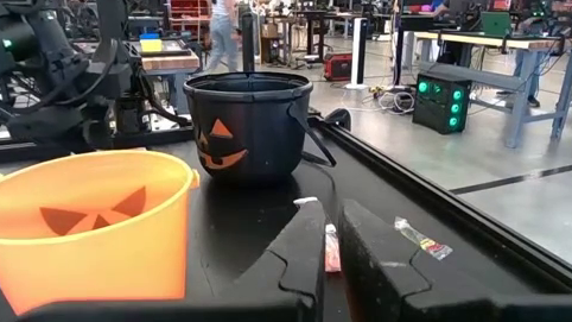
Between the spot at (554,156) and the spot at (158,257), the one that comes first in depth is the spot at (158,257).
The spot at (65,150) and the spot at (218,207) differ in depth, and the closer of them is the spot at (218,207).
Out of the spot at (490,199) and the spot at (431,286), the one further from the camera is the spot at (490,199).
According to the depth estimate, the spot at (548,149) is 294.4 cm from the camera.
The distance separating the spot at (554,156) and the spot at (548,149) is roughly 14.7 cm.
